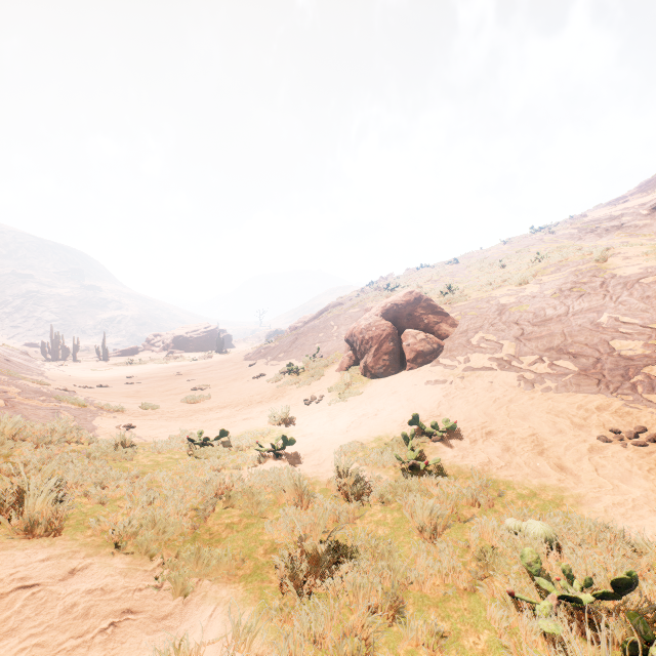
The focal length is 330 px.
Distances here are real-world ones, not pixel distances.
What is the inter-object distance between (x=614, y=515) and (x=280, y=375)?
1132 centimetres

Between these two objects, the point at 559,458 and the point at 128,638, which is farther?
the point at 559,458

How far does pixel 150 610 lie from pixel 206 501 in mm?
1525

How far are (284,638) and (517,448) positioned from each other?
4429 mm

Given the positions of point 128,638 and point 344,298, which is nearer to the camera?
point 128,638

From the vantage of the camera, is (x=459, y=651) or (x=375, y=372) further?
(x=375, y=372)

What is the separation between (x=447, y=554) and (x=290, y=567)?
55.8 inches

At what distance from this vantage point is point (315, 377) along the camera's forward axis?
12.1 metres

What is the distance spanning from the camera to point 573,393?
6.43 m

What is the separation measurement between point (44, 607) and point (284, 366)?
44.1ft

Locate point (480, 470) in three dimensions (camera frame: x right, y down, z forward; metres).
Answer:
(2.14, 2.01, 4.62)

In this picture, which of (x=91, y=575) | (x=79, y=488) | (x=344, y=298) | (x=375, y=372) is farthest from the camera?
(x=344, y=298)

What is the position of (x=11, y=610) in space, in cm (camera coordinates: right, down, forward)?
(-217, 194, 225)

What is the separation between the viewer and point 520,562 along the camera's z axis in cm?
280

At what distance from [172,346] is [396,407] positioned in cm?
5348

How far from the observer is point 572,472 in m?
4.36

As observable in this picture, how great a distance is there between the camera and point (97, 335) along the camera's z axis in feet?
255

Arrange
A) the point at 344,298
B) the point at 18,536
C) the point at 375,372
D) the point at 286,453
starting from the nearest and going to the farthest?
1. the point at 18,536
2. the point at 286,453
3. the point at 375,372
4. the point at 344,298

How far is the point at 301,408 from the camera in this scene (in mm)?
9078

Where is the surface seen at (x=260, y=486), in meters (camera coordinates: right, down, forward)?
(-0.93, 2.20, 4.55)

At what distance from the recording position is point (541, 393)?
22.1 ft

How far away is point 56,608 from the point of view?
232 centimetres

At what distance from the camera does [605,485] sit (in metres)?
3.99
